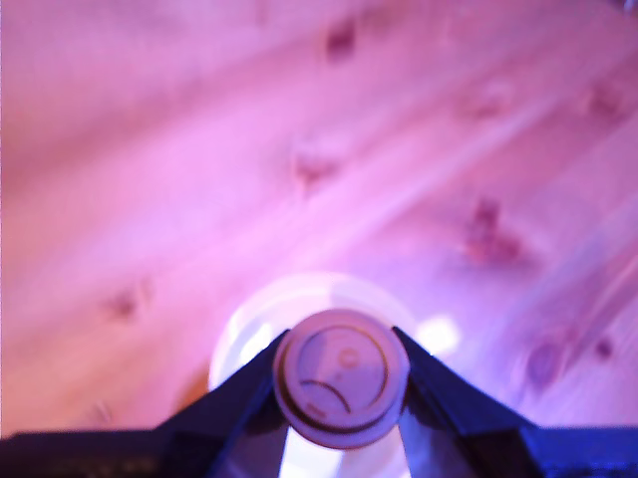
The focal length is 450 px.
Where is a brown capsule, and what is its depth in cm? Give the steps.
Pixel: (341, 376)
Opposite edges: (322, 445), (355, 311)
Size in pixels = sqrt((355 - 322)^2 + (445 - 311)^2) = 138 px
True size: about 3.0 cm
Depth = focal length * true size / size in pixels = 450 * 3.0 / 138 = 9.8 cm
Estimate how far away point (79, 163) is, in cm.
29.0
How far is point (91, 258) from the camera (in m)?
0.260
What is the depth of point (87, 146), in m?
0.298
